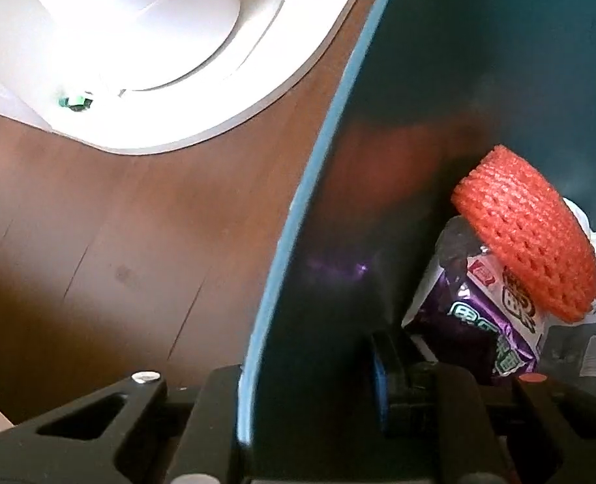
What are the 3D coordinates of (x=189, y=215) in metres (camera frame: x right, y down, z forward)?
(-0.102, -0.024, 0.444)

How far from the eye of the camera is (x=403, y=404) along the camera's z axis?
92 millimetres

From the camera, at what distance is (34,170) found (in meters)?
0.518

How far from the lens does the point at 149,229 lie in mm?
448

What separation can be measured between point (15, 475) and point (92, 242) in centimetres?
43.6

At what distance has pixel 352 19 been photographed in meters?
0.469

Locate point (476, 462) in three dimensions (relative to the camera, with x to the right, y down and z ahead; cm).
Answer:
(2.5, 3.2, 6.0)

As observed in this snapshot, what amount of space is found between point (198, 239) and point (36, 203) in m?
0.225

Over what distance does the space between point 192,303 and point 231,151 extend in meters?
0.148

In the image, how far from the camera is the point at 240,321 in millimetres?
400

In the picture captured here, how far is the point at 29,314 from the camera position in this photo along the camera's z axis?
44.6 centimetres

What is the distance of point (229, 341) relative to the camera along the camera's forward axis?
1.302ft

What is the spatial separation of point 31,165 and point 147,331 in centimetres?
28.2

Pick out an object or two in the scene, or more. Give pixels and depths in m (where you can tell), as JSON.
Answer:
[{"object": "orange foam fruit net", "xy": [531, 242]}, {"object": "purple snack wrapper", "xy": [482, 320]}, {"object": "wood floor", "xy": [84, 216], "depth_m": 0.473}]

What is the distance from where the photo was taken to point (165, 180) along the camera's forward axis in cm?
46.2
